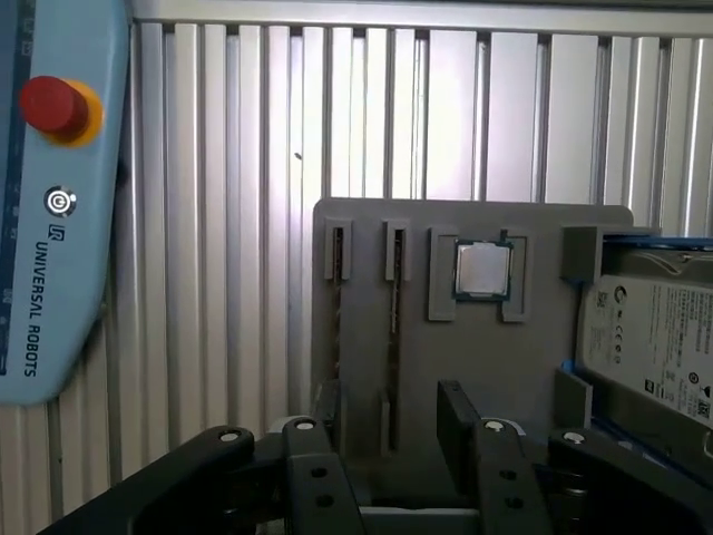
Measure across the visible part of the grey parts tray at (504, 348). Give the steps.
Actual size ~ 17.1 cm
Opposite edges: (312, 340), (572, 348)
Size in the image = sqrt((572 - 312)**2 + (348 - 340)**2) = 260 px
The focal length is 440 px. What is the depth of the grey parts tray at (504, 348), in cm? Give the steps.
Depth = focal length * actual size / size in the image = 440 * 17.1 / 260 = 28.9 cm
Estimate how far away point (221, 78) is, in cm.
27.6
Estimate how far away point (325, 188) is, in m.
0.283
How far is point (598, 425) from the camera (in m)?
0.257
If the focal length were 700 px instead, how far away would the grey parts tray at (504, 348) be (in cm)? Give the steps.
Depth = focal length * actual size / size in the image = 700 * 17.1 / 260 = 46.0 cm
